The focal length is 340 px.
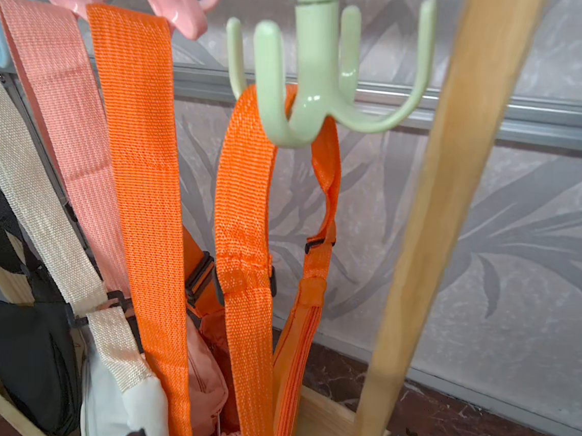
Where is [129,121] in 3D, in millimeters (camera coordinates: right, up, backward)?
(-86, 48, -181)

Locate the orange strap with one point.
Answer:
(245, 239)

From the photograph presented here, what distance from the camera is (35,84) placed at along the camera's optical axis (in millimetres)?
207

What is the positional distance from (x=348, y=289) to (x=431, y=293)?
42.7 cm

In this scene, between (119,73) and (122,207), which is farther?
(122,207)

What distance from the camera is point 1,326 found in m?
0.461

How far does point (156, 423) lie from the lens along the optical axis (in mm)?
221

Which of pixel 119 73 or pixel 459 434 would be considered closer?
pixel 119 73

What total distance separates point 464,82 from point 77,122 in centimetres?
22.6

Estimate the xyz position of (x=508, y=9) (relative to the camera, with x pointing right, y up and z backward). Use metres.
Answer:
(0.050, 0.044, -0.088)

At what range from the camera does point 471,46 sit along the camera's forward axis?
3.74 inches

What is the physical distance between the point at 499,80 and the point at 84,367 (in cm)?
44.7

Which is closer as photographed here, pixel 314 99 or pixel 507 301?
pixel 314 99

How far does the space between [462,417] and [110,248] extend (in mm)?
515

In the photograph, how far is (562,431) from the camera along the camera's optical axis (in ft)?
1.621

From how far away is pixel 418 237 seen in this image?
12.6 cm

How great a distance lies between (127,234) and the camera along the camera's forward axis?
7.86 inches

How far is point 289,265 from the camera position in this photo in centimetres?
57.8
